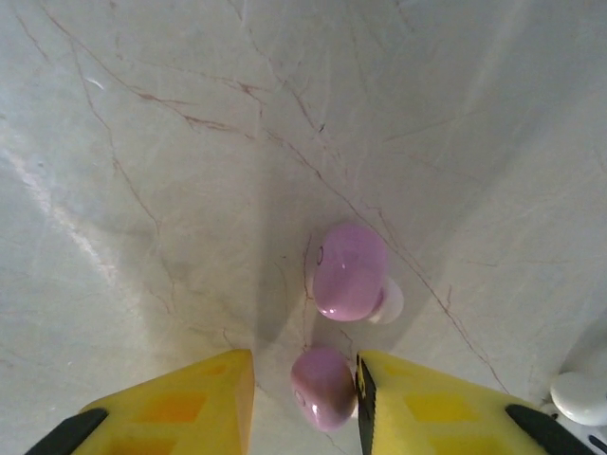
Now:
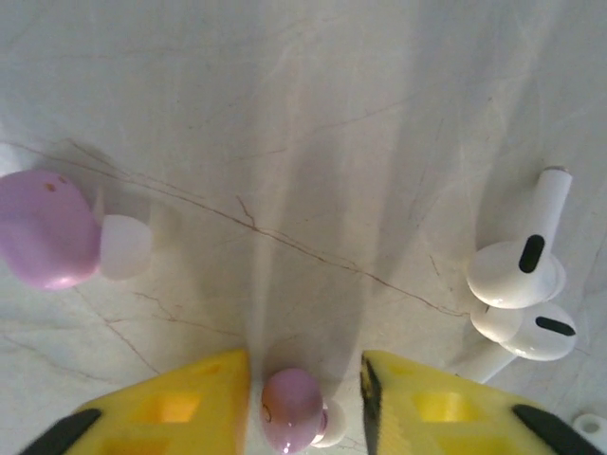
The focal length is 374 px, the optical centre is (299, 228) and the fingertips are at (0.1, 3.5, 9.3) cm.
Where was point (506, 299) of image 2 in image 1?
[580, 414]
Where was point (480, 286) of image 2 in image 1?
[561, 398]
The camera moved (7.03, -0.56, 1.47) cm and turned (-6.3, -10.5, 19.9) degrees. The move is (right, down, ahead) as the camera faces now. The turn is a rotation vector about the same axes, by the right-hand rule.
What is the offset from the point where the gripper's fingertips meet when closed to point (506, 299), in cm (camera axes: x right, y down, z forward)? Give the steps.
Match in image 1: (580, 414)
Lens distortion: small
With the camera's turn undone = (580, 414) rotated by (6.3, 10.5, -19.9) degrees = (742, 263)
Parallax in x = 742 − 506 = 236 px
Pixels from centre = 742 − 299 = 443 px
Depth = (focal length × move right − pixels from centre × move ahead) / parallax = (374 × 7.03 − 443 × 1.47) / 236 = (2629.22 − 651.21) / 236 = 1978.01 / 236 = 8.4 cm
Right of the camera = (x − centre x) × depth / focal length = (506 − 299) × 8.4 / 374 = 4.6 cm
Down from the camera = (y − centre y) × depth / focal length = (299 − 228) × 8.4 / 374 = 1.6 cm
Offset = (right, down, depth) − fingertips = (4.6, 1.6, 8.4) − (0.1, 3.5, 9.3) = (4.5, -1.9, -0.9) cm
Between the fingers? no
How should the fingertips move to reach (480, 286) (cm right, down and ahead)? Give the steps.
Match in image 1: (561, 398)
Lens distortion: small
With the camera's turn undone = (561, 398) rotated by (6.3, 10.5, -19.9) degrees = (712, 252)
Parallax in x = 712 − 480 = 232 px
Pixels from centre = 712 − 299 = 413 px
Depth = (focal length × move right − pixels from centre × move ahead) / parallax = (374 × 7.03 − 413 × 1.47) / 232 = (2629.22 − 607.11) / 232 = 2022.11 / 232 = 8.7 cm
Right of the camera = (x − centre x) × depth / focal length = (480 − 299) × 8.7 / 374 = 4.2 cm
Down from the camera = (y − centre y) × depth / focal length = (286 − 228) × 8.7 / 374 = 1.3 cm
Offset = (right, down, depth) − fingertips = (4.2, 1.3, 8.7) − (0.1, 3.5, 9.3) = (4.1, -2.2, -0.6) cm
Between the fingers? no
